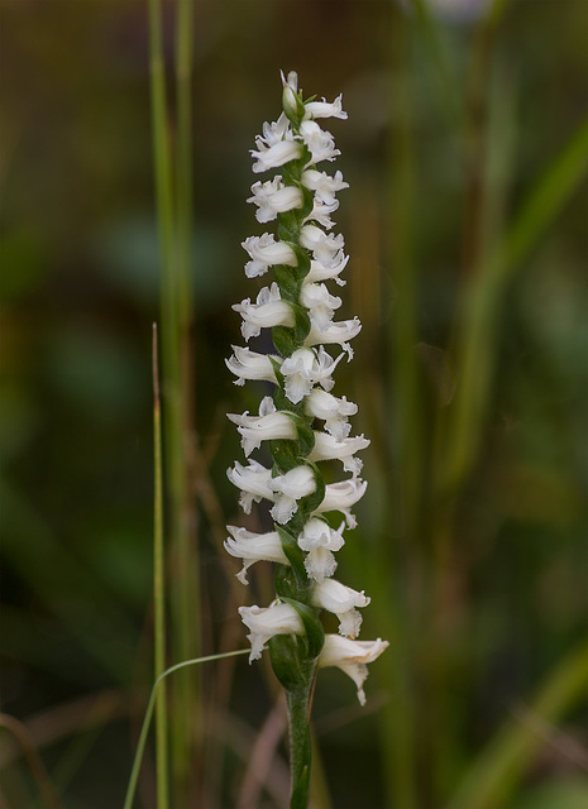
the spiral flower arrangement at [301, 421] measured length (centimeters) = 12
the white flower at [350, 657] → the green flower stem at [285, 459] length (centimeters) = 4
